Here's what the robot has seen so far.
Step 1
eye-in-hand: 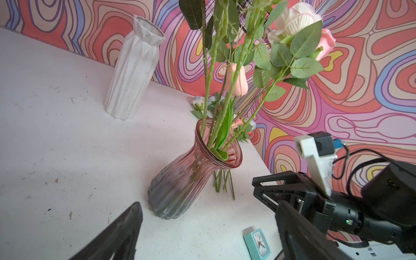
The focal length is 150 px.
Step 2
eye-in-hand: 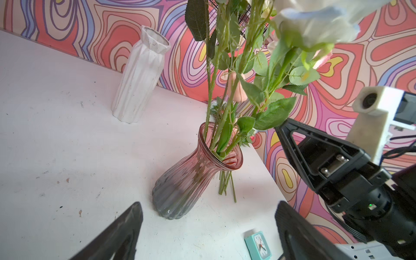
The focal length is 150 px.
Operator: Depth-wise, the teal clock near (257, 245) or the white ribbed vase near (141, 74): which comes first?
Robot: Depth-wise, of the teal clock near (257, 245) and the white ribbed vase near (141, 74), the nearer is the white ribbed vase.
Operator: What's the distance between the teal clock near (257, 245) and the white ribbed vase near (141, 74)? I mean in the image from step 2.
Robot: Measured point to point, the teal clock near (257, 245) and the white ribbed vase near (141, 74) are 20.5 inches apart.
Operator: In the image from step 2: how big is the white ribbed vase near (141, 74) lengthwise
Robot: In real life, the white ribbed vase near (141, 74) is about 9.7 inches long.
